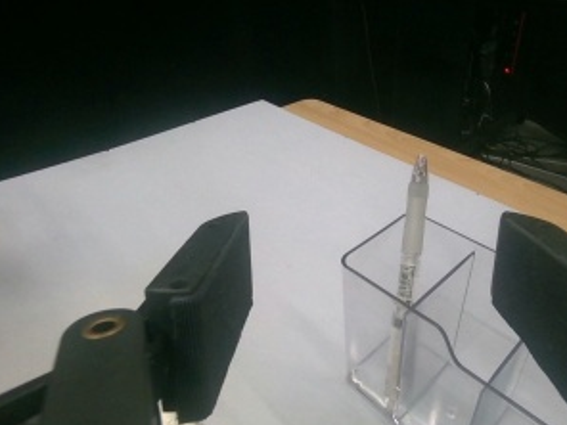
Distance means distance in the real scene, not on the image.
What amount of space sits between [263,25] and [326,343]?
1.16 m

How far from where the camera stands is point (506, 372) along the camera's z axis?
0.579 feet

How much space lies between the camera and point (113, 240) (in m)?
0.41

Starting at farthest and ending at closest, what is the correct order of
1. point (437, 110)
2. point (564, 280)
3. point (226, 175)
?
point (437, 110) > point (226, 175) > point (564, 280)

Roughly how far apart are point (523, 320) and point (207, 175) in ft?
1.45

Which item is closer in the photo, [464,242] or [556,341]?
[556,341]

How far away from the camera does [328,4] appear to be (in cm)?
136.5

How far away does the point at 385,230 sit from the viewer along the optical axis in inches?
8.73

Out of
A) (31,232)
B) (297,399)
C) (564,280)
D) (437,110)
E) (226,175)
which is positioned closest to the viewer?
(564,280)

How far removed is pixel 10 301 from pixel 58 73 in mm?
762

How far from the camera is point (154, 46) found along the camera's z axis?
1071 millimetres

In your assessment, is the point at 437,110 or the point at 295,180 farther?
the point at 437,110

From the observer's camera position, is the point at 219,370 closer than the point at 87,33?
Yes

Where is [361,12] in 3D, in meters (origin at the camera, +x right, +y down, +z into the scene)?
(0.275, -0.703, 1.439)

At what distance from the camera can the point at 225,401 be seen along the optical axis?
261mm

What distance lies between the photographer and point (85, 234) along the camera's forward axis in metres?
0.42

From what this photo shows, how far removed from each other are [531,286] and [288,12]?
53.28 inches

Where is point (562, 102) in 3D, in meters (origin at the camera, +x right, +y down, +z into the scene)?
(1.162, -0.461, 1.615)

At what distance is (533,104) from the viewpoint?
175.9 centimetres

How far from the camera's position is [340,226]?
39.7 centimetres

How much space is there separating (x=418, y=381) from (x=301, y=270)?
168 millimetres

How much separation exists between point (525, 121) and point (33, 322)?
224.7 centimetres

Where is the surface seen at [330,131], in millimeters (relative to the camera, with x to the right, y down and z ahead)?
(67, -113, 578)
